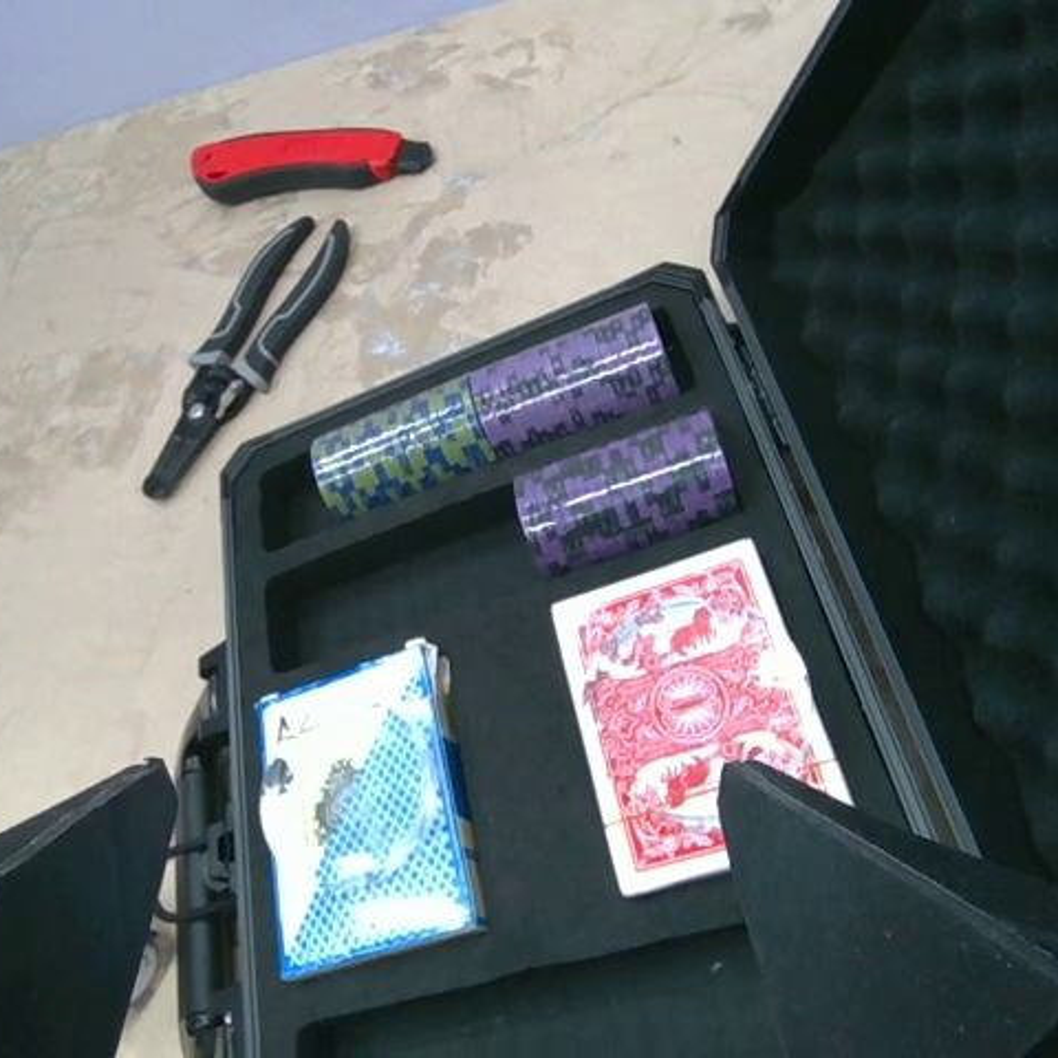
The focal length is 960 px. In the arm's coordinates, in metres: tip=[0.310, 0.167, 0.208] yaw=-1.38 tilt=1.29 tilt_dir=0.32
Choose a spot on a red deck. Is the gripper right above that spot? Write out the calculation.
Red deck: pixel (688, 706)
Going straight down, the gripper lands at: (666, 911)
Gap right in the image ≈ 0.015 m
Gap up in the image ≈ 0.053 m
Image right, in the arm's axes = (cos(yaw), sin(yaw)) = (cos(-1.38), sin(-1.38)) = (0.190, -0.982)
Image up, in the arm's axes = (-sin(yaw), cos(yaw)) = (0.982, 0.190)
Move = gap right * image right + gap up * image up = 0.015 * (0.190, -0.982) + 0.053 * (0.982, 0.190) = (0.055, -0.005) m
New position = tip + move = (0.310, 0.167) + (0.055, -0.005) = (0.365, 0.162) m
Distance to move = sqrt(0.055^2 + (-0.005)^2) = 0.055 m
Lined up (within 0.02 m)? 0.055 >= 0.02, so no
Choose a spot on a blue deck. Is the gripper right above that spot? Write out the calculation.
Blue deck: pixel (364, 812)
Going straight down, the gripper lands at: (666, 911)
Gap right in the image ≈ -0.085 m
Gap up in the image ≈ 0.034 m
Image right, in the arm's axes = (cos(yaw), sin(yaw)) = (cos(-1.38), sin(-1.38)) = (0.190, -0.982)
Image up, in the arm's axes = (-sin(yaw), cos(yaw)) = (0.982, 0.190)
Move = gap right * image right + gap up * image up = -0.085 * (0.190, -0.982) + 0.034 * (0.982, 0.190) = (0.017, 0.090) m
New position = tip + move = (0.310, 0.167) + (0.017, 0.090) = (0.327, 0.257) m
Distance to move = sqrt(0.017^2 + 0.090^2) = 0.092 m
Lined up (within 0.02 m)? 0.092 >= 0.02, so no
